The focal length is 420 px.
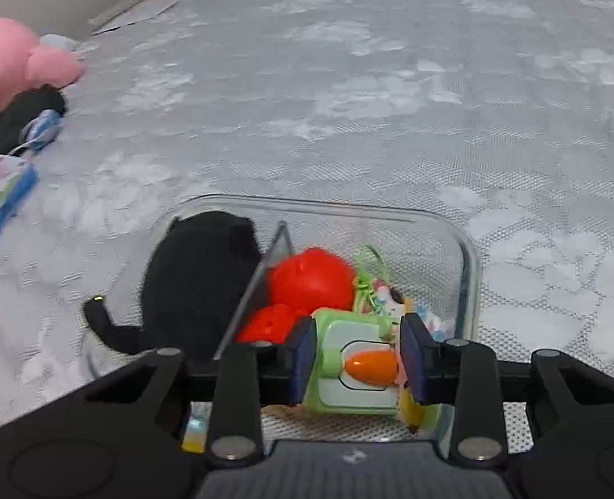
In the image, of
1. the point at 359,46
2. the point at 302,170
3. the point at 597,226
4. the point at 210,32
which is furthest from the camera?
the point at 210,32

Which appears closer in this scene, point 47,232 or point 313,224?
point 313,224

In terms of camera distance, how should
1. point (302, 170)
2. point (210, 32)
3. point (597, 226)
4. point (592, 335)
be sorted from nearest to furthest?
point (592, 335) → point (597, 226) → point (302, 170) → point (210, 32)

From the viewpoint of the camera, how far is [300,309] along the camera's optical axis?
20.3 cm

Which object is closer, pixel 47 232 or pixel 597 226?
pixel 597 226

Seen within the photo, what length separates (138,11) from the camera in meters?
1.06

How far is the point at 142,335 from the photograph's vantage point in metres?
0.20

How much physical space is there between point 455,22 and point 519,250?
1.525 ft

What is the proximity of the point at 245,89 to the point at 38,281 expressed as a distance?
32.0 centimetres

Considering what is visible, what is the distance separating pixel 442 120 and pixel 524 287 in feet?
0.65

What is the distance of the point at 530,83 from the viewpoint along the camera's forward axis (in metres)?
0.39

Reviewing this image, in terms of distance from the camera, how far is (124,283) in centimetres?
29.2

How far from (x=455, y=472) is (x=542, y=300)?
0.20 metres

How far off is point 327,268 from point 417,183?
0.13 m

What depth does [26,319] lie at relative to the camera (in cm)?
28.8

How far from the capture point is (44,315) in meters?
0.29

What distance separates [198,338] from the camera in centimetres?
20.1

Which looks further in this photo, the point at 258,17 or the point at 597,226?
the point at 258,17

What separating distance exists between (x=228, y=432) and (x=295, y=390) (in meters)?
0.03

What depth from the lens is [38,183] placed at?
0.44m

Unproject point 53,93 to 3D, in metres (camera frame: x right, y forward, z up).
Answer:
(-0.411, 0.546, 0.238)

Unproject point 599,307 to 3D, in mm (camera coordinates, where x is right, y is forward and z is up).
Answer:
(173, 205, -37)

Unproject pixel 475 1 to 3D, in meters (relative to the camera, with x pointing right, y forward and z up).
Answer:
(0.293, 0.613, 0.447)
